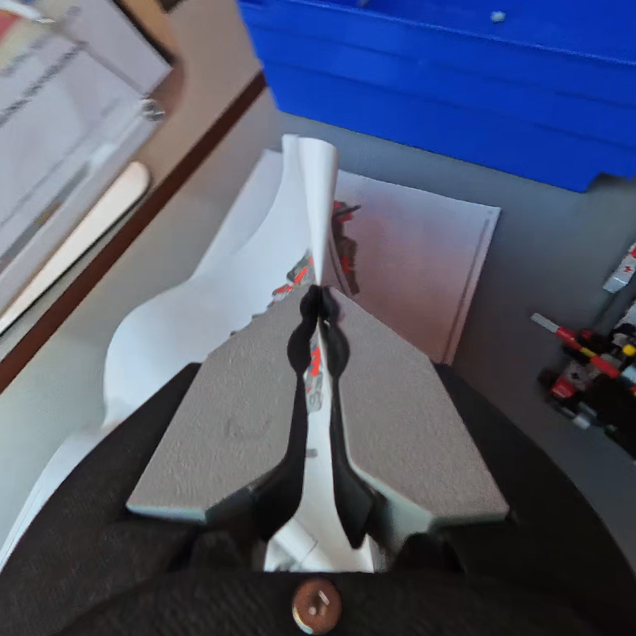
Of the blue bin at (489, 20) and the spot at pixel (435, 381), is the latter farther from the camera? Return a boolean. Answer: false
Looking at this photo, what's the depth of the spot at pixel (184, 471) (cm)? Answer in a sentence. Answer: In camera coordinates, the spot at pixel (184, 471) has a depth of 7.0 centimeters.
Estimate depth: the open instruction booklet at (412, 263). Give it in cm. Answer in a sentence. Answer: The range from the camera to the open instruction booklet at (412, 263) is 28.5 centimeters.
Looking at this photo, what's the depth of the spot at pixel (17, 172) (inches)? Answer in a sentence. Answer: The spot at pixel (17, 172) is at a depth of 9.2 inches.
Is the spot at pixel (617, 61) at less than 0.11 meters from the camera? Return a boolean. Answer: false
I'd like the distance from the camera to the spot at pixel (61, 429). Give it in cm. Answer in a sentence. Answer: From where the picture was taken, the spot at pixel (61, 429) is about 26.3 centimeters away.
